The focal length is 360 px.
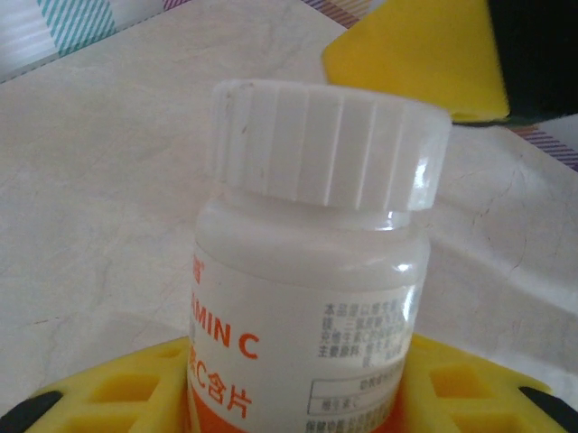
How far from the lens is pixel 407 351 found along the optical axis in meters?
0.071

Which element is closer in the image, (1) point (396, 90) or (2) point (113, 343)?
(1) point (396, 90)

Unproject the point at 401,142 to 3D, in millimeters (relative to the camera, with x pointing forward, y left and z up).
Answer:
(51, -17, 11)

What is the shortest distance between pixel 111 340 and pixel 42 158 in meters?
0.206

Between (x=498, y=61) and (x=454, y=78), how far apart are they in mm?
15

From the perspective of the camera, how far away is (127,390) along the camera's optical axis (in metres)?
0.068

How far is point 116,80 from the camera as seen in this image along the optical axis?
43.3 centimetres

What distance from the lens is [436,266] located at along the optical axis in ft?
1.277

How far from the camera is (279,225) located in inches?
2.19

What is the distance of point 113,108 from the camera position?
1.345 feet

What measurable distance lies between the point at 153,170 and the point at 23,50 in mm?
216

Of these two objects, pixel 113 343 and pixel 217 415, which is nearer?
pixel 217 415

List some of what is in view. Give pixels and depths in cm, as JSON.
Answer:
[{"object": "white-capped bottle", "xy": [307, 299], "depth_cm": 5.4}]

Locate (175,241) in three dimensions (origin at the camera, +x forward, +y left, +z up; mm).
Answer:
(344, 105, -23)

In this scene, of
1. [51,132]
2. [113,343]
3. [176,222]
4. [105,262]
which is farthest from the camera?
[51,132]

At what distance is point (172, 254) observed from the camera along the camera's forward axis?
33.6 centimetres

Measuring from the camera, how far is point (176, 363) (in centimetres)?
7.4

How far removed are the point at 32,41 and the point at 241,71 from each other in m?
0.246
